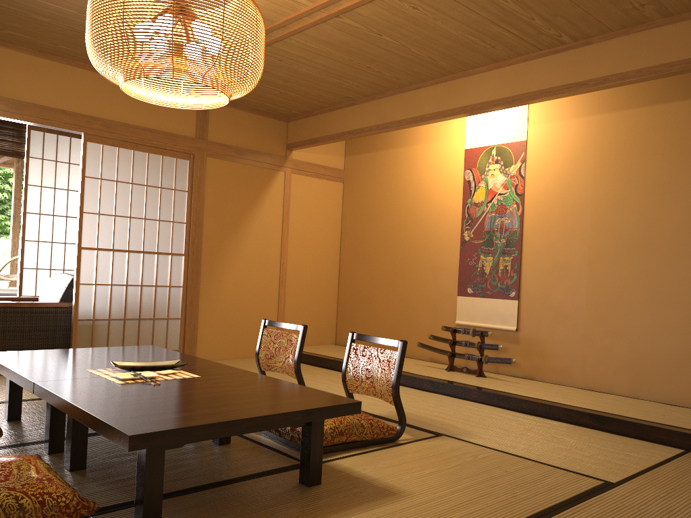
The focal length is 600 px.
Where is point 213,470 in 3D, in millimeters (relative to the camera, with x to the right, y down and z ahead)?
(-577, 872, 2615)

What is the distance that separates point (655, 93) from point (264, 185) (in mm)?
3565

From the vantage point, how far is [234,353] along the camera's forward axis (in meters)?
5.91

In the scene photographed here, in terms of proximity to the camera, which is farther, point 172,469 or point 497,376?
point 497,376

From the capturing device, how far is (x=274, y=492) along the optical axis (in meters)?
2.39

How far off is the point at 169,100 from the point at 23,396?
7.26 feet

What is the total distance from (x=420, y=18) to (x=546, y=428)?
266 centimetres

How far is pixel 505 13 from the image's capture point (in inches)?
141

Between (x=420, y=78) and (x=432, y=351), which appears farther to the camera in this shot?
(x=432, y=351)

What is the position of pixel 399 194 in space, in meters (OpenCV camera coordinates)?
(0.56, -0.79, 6.18)

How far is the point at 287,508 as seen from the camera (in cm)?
223

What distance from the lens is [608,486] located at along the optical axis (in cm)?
266

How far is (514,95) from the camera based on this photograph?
4.28 meters

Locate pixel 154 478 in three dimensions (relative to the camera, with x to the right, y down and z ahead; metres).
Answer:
(-0.64, 0.70, 2.00)

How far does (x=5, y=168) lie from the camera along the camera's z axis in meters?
17.9

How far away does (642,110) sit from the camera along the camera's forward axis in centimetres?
443

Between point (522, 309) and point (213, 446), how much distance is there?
308 centimetres

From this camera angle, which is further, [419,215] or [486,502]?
[419,215]

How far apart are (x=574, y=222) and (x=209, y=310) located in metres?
3.35

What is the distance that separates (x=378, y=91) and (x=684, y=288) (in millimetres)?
2867

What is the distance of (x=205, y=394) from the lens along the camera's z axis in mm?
2493

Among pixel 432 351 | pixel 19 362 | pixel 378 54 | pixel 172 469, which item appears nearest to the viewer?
pixel 172 469

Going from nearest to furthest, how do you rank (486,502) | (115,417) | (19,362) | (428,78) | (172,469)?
(115,417) < (486,502) < (172,469) < (19,362) < (428,78)
